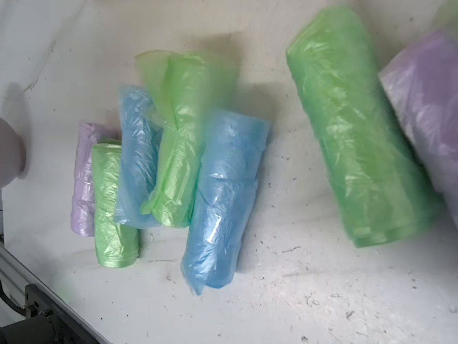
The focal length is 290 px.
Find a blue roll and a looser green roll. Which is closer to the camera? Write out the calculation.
Blue roll: pixel (238, 133), depth ≈ 16.5 cm
Looser green roll: pixel (388, 200), depth ≈ 12.2 cm
Comparison: 12.2 < 16.5
Closer to the camera: looser green roll
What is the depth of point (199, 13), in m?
0.214
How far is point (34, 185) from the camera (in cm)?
41.6
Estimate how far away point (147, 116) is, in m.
0.198
